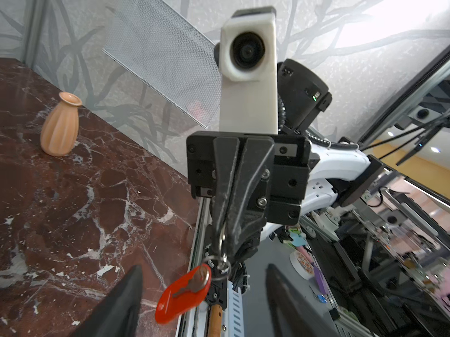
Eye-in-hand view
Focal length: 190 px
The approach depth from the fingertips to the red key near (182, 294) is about 0.8 cm.
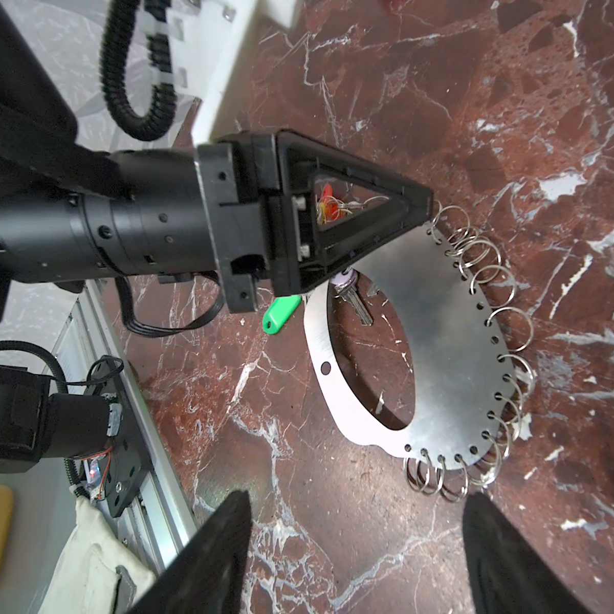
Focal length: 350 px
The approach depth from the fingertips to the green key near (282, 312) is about 19.9 cm.
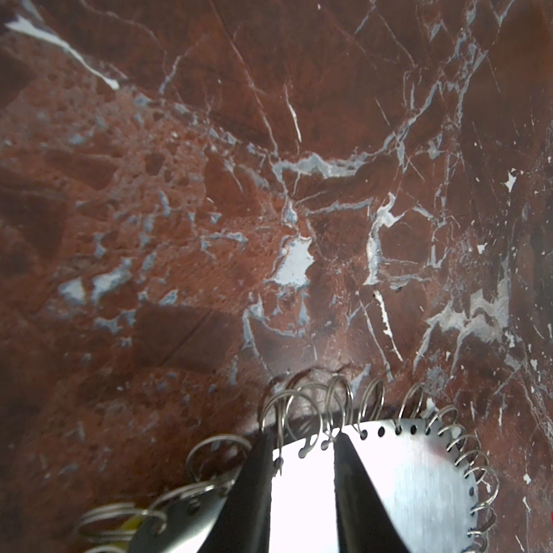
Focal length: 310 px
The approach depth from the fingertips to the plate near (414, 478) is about 2.8 cm.
